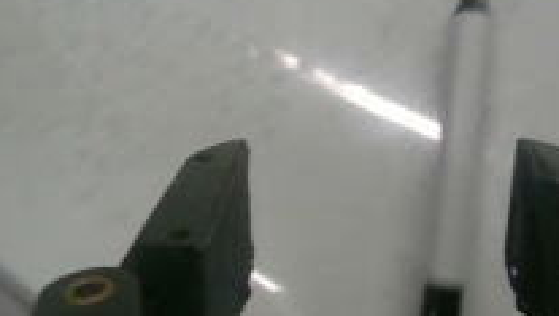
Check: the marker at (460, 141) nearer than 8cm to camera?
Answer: nope
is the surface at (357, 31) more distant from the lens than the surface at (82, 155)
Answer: nope
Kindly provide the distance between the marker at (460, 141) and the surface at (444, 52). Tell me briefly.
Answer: Roughly 2.6cm.
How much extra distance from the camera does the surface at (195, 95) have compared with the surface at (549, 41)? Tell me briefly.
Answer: by 4.4cm
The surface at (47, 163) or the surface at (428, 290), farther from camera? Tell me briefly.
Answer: the surface at (47, 163)
